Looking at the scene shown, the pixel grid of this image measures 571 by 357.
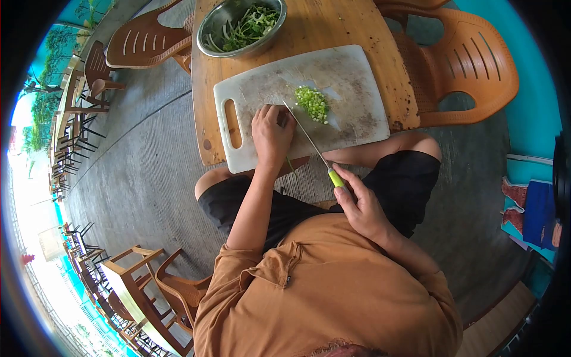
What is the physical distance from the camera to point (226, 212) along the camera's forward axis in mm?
487

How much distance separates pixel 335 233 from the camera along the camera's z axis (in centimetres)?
34.7

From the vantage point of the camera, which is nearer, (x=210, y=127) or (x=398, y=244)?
(x=398, y=244)

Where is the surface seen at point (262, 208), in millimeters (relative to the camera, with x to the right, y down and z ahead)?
(-56, 64, 380)

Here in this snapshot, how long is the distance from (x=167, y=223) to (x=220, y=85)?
1.356 metres

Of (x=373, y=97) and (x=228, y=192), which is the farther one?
(x=228, y=192)

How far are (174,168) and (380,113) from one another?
1315mm

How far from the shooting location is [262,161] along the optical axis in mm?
372

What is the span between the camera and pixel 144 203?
1276 mm

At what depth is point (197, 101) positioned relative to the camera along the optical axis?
0.438m

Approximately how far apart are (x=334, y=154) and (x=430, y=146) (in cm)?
38.9

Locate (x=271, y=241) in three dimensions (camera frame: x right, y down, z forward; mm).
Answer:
(-51, 179, 490)

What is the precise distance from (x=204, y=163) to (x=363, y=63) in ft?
1.585

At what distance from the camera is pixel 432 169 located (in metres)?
0.365

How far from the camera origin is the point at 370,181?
1.551ft

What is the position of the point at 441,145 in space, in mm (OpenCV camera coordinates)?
(950, -199, 834)

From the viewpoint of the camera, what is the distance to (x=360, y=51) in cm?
34.0

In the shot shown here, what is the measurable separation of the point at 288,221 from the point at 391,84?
48.0 centimetres

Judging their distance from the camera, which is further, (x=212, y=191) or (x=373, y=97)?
(x=212, y=191)

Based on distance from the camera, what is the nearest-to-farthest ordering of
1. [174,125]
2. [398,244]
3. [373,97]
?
[398,244]
[373,97]
[174,125]

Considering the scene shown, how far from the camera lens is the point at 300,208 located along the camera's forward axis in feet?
1.906

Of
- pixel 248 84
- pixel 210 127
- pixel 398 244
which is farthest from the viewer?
pixel 210 127

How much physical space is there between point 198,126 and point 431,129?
3.847ft
